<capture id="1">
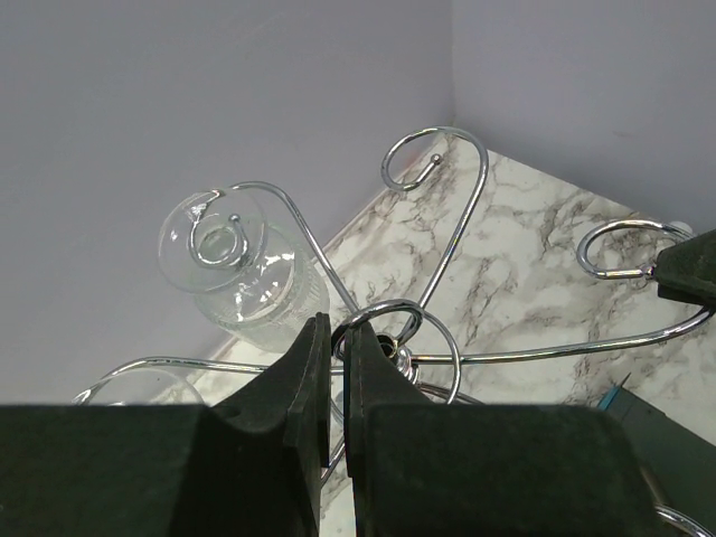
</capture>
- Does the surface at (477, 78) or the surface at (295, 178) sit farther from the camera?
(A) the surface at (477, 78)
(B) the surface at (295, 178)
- (A) the surface at (477, 78)
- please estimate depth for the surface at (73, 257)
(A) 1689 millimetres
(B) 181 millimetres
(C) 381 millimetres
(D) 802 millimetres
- (C) 381 millimetres
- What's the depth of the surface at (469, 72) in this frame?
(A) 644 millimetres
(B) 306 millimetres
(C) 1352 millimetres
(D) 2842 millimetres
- (A) 644 millimetres
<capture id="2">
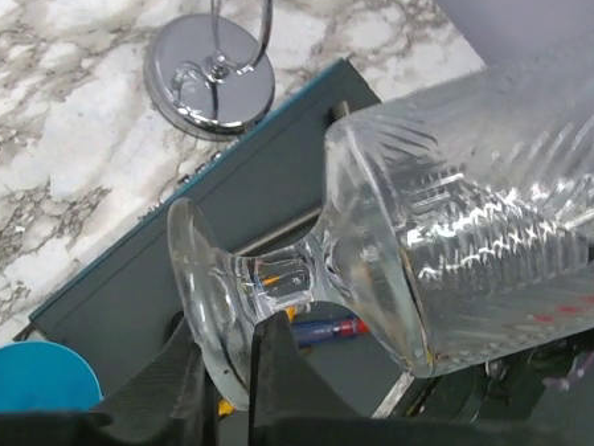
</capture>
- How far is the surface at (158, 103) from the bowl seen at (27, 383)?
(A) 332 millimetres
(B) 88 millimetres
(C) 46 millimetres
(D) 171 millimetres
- (A) 332 millimetres
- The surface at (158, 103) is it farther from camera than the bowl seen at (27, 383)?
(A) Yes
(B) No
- (A) Yes
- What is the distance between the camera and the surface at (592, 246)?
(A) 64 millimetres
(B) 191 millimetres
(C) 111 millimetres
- (C) 111 millimetres
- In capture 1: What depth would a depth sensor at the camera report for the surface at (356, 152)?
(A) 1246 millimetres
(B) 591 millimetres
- (B) 591 millimetres
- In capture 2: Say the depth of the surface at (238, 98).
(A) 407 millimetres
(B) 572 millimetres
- (B) 572 millimetres
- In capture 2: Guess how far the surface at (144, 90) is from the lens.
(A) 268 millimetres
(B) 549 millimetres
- (B) 549 millimetres
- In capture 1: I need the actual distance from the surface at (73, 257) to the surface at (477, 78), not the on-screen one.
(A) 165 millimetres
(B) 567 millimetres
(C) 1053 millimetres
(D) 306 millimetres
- (B) 567 millimetres
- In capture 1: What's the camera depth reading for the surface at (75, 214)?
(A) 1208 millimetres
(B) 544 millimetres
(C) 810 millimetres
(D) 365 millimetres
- (D) 365 millimetres
